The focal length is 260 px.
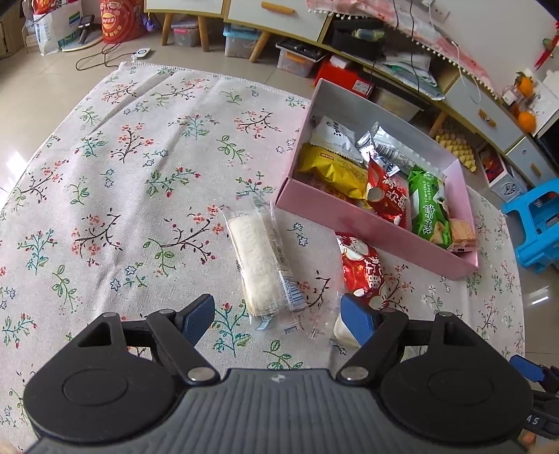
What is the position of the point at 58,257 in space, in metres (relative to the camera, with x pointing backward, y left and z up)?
(-0.169, 0.194, -0.017)

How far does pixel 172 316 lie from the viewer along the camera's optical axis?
94mm

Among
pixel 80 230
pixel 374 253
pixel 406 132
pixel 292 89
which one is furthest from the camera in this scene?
pixel 292 89

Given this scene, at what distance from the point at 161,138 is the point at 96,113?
0.114 m

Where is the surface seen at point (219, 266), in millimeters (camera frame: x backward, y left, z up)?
(-208, 47, -24)

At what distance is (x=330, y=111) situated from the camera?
326 millimetres

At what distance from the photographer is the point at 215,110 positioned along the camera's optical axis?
278mm

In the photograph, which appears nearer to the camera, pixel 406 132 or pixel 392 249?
pixel 392 249

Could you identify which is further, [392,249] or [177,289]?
[392,249]

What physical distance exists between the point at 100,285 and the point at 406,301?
0.286 meters

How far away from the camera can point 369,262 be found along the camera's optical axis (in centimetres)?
21.6

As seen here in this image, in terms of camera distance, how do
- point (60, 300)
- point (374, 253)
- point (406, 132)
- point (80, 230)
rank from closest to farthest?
point (60, 300) < point (80, 230) < point (374, 253) < point (406, 132)

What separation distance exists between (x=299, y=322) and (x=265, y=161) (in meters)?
0.164

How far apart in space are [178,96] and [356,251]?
0.924ft

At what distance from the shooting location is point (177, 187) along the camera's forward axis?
228 mm

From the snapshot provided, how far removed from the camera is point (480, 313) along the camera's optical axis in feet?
0.867

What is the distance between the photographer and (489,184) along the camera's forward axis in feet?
3.295

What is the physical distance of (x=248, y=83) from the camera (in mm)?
312

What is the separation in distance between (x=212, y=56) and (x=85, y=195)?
0.999m

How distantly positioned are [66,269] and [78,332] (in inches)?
2.21

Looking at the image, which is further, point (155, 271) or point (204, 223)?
point (204, 223)

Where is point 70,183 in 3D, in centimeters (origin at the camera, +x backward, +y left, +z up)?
(-19.8, 21.0, 5.5)

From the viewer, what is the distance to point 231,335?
0.615 ft
